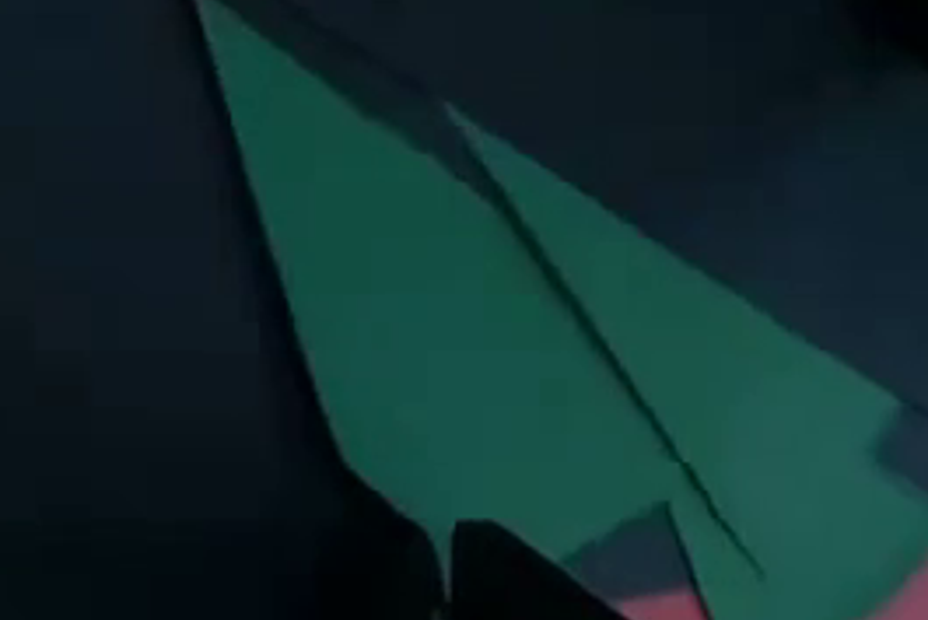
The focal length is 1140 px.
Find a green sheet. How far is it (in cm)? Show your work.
Pixel: (492, 429)
Endpoints: (196, 6), (572, 547)
Apparent size = sqrt((572 - 196)**2 + (547 - 6)**2) = 659 px
True size ~ 7.0 cm
Depth = focal length * true size / apparent size = 1140 * 7.0 / 659 = 12.1 cm
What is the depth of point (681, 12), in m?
0.135
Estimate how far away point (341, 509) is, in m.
0.112
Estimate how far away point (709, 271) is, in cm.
13.8
